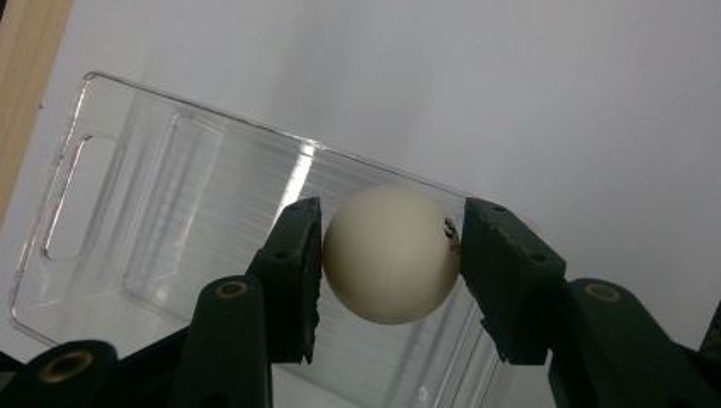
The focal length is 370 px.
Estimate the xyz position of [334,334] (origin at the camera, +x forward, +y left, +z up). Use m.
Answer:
(0.261, 0.019, -0.092)

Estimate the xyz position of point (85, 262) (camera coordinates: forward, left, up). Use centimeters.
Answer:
(30.2, 22.7, -4.8)

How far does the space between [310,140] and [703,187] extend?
9.82 inches

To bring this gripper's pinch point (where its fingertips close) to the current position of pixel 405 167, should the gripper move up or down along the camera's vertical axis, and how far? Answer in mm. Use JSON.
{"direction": "up", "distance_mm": 33}

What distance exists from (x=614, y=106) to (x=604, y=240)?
0.278ft

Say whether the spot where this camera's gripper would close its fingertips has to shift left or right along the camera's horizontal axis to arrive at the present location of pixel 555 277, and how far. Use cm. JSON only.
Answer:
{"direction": "right", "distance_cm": 2.7}

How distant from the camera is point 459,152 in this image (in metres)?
0.247

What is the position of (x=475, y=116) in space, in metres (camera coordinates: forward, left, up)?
(0.246, -0.076, 0.059)

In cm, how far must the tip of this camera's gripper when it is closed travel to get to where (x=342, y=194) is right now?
15.0

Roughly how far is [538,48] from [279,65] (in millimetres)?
179

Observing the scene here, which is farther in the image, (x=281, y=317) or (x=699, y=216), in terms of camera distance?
(x=699, y=216)

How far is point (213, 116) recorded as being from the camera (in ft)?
0.924

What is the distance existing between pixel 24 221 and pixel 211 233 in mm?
179

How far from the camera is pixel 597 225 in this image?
23.1 centimetres

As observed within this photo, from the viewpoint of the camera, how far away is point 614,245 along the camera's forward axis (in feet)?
0.752

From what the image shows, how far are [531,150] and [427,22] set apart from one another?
11.1 cm

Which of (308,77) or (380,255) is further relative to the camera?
(308,77)

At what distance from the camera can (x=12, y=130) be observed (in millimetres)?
337

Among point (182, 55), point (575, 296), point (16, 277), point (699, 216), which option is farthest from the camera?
point (16, 277)

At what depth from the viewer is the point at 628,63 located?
22.9 cm

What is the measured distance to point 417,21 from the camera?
0.832 feet

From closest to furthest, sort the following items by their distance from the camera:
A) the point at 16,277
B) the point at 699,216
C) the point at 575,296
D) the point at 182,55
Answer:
1. the point at 575,296
2. the point at 699,216
3. the point at 182,55
4. the point at 16,277

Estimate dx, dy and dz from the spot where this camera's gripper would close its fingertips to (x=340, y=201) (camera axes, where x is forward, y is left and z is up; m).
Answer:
(0.148, 0.024, 0.010)

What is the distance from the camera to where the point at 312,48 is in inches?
10.54

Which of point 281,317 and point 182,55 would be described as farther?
point 182,55

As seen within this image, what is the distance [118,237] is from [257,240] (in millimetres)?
122

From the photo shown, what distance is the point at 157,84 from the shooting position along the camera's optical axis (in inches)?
11.50
